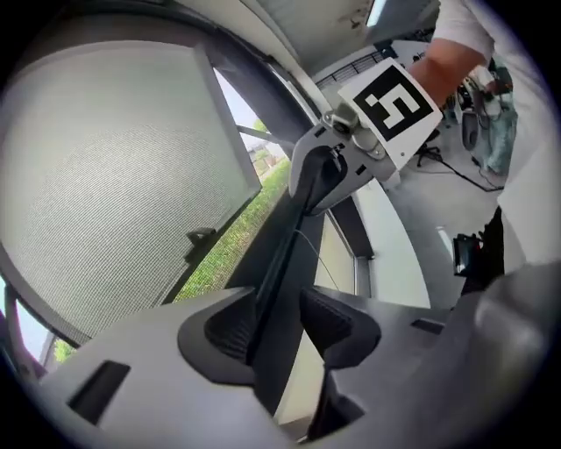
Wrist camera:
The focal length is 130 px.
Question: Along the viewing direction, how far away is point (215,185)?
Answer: 449 millimetres

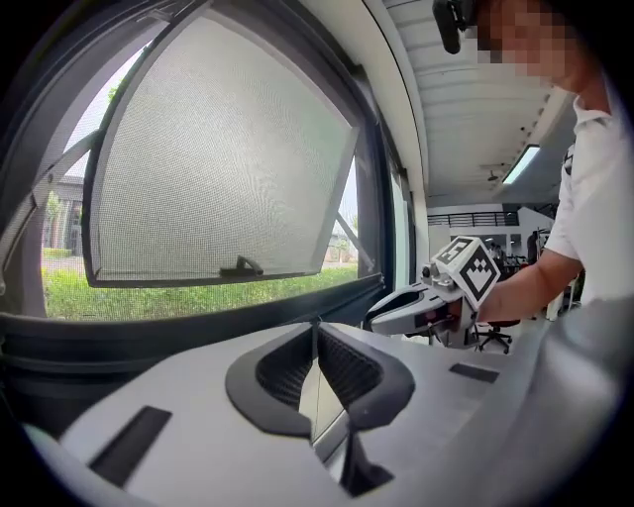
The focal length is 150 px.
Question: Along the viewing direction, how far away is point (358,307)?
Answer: 352 millimetres

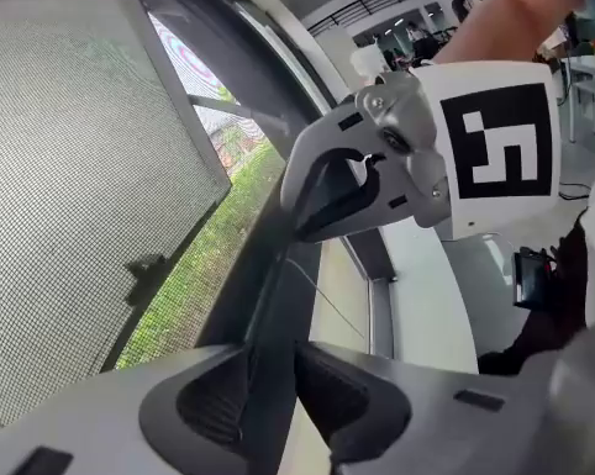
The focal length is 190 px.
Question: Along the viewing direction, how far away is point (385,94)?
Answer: 86 millimetres

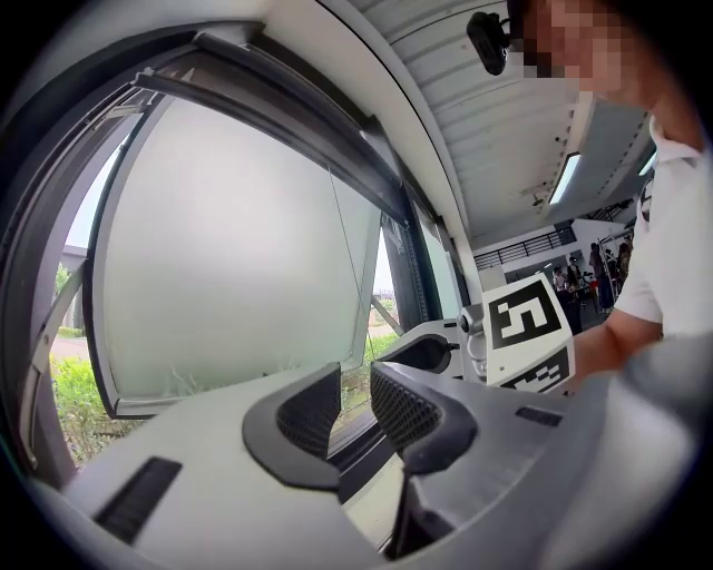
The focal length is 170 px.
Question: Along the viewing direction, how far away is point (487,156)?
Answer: 1364 millimetres

